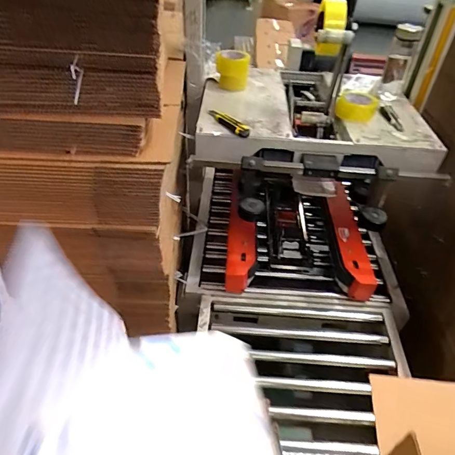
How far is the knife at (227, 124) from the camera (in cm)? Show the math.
Opposite edges: (208, 111), (249, 134)
Actual size parallel to the image plane ≈ 13.6 cm
Size in pixels = √((249 - 208)² + (134 - 111)²) = 47 px
Focal length ≈ 370 px
Distance = focal length · actual size / size in pixels = 370 · 13.6 / 47 = 107.1 cm
